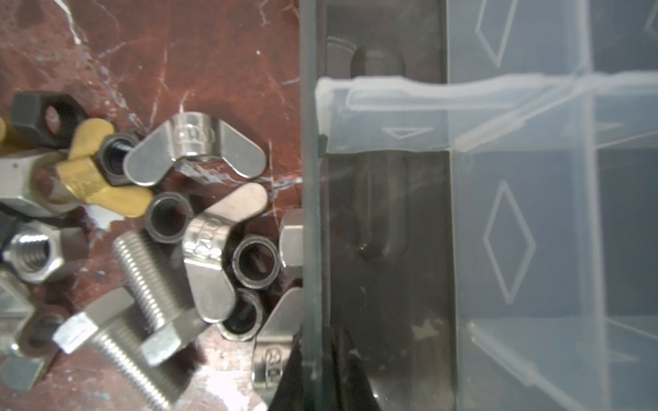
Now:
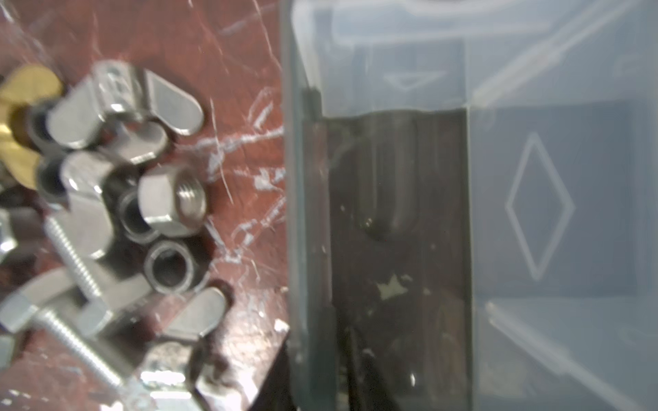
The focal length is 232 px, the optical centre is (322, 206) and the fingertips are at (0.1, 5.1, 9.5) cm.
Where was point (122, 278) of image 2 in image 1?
[183, 307]
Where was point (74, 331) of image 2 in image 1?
[130, 355]
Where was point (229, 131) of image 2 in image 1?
[285, 172]
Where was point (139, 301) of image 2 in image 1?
[197, 331]
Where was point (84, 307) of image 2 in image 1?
[147, 333]
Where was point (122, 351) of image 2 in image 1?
[171, 375]
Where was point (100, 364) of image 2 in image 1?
[152, 389]
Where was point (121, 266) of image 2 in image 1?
[181, 295]
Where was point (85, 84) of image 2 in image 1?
[163, 129]
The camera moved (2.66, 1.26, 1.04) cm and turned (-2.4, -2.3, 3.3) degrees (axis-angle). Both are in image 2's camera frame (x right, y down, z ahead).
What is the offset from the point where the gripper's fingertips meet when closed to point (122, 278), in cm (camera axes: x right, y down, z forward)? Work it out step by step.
In image 1: (183, 307)
Lens distortion: small
With the camera's turn undone = (183, 307) rotated by (2.4, 2.3, -3.3) degrees = (203, 301)
Shift in x = 203 - 122 = 81 px
Pixels from centre = 203 - 322 = -119 px
Depth = (focal length * move right - pixels from centre * move ahead) / shift = (232 * 2.66 - (-119) * 1.04) / 81 = (617.12 - (-123.76)) / 81 = 740.88 / 81 = 9.1 cm
Right of the camera = (x - centre x) * depth / focal length = (122 - 322) * 9.1 / 232 = -7.8 cm
Down from the camera = (y - centre y) * depth / focal length = (278 - 206) * 9.1 / 232 = 2.8 cm
From the fingertips = (right, down, depth) - fingertips = (-7.8, 2.8, 9.1) - (0.1, 5.1, 9.5) = (-7.9, -2.3, -0.4) cm
Is that point where the fingertips would close? no
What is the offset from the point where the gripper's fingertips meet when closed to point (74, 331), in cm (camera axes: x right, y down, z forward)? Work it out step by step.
In image 1: (130, 355)
Lens distortion: small
With the camera's turn undone = (130, 355) rotated by (2.4, 2.3, -3.3) degrees = (158, 347)
Shift in x = 158 - 74 = 84 px
Pixels from centre = 158 - 322 = -164 px
Depth = (focal length * move right - pixels from centre * move ahead) / shift = (232 * 2.66 - (-164) * 1.04) / 84 = (617.12 - (-170.56)) / 84 = 787.68 / 84 = 9.4 cm
Right of the camera: about -10.1 cm
Down from the camera: about 4.7 cm
From the fingertips = (right, down, depth) - fingertips = (-10.1, 4.7, 9.4) - (0.1, 5.1, 9.5) = (-10.2, -0.4, -0.1) cm
Is that point where the fingertips would close? no
